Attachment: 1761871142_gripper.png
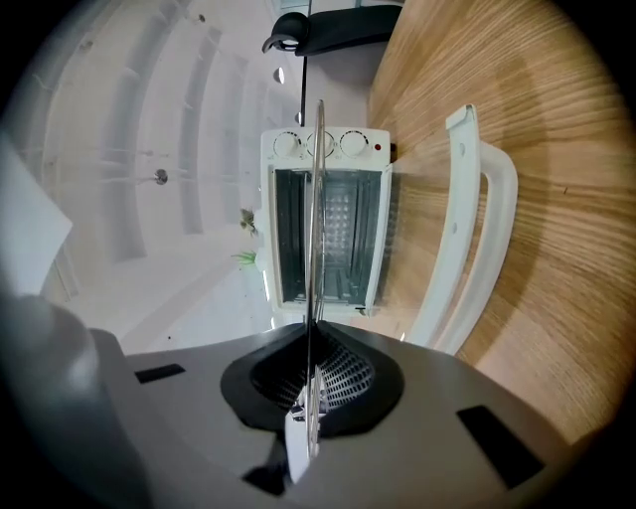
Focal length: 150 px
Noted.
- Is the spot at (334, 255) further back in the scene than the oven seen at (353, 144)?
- yes
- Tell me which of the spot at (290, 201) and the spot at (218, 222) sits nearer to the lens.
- The spot at (290, 201), it seems.
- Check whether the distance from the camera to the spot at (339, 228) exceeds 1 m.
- no
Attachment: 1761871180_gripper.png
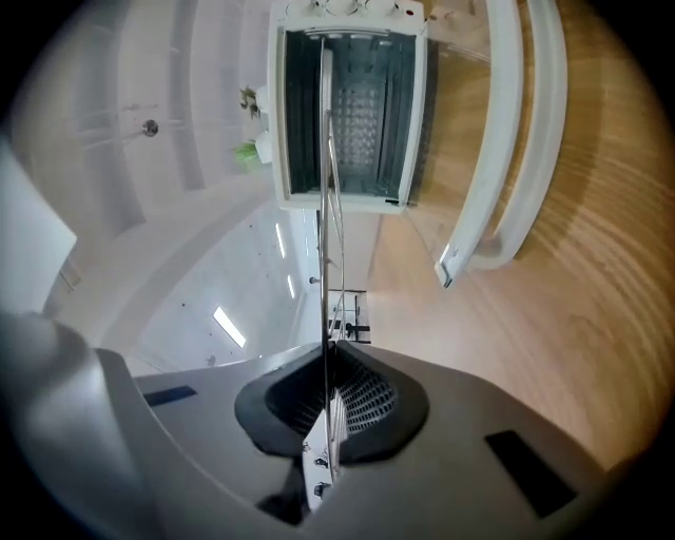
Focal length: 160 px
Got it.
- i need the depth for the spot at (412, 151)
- Looks like 0.213 m.
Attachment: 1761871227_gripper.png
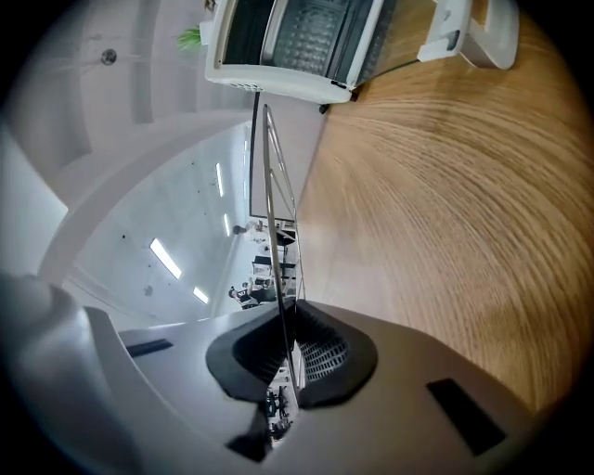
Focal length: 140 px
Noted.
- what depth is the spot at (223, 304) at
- 4.753 m from the camera.
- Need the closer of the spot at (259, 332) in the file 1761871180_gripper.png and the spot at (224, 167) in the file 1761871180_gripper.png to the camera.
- The spot at (224, 167) in the file 1761871180_gripper.png, I think.
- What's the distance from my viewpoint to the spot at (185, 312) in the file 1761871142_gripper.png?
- It's about 2.259 m away.
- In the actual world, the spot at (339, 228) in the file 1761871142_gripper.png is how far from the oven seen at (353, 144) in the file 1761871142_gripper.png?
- Around 0.311 m.
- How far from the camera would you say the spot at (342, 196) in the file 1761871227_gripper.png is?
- Depth: 0.232 m.
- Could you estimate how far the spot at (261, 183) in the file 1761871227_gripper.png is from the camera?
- I'd estimate 0.575 m.
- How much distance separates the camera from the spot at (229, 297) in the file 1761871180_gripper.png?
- Close to 3.399 m.
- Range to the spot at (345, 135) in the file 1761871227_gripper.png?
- About 0.236 m.
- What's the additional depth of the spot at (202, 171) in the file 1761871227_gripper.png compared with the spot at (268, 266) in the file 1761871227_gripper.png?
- Close to 0.725 m.
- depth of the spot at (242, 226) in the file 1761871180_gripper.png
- The spot at (242, 226) in the file 1761871180_gripper.png sits about 3.791 m away.
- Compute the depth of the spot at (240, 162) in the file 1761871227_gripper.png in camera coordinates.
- Maybe 4.326 m.
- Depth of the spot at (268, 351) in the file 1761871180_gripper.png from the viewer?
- 5.196 m.
